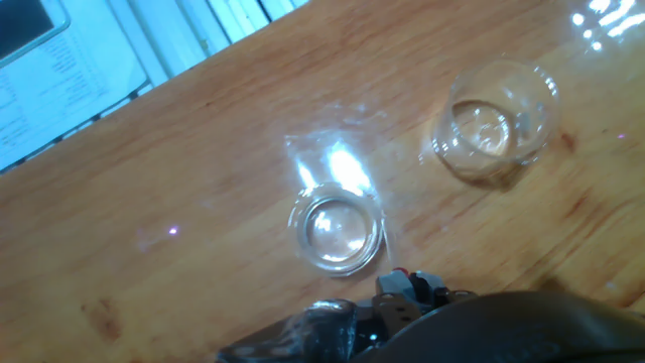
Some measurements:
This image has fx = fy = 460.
Prompt: depth from camera for the spot at pixel (x=309, y=289)
Tell me briefly.
Response: 421mm, roughly.

Prompt: Say whether the spot at pixel (x=210, y=150) is located less than 280mm from the camera that shot this. (yes/no)
Response: No.

Prompt: In three-dimensional space, how far apart are the spot at pixel (x=309, y=289) and the spot at pixel (x=210, y=150)? Tell me briefly.
Response: Straight line: 164mm.

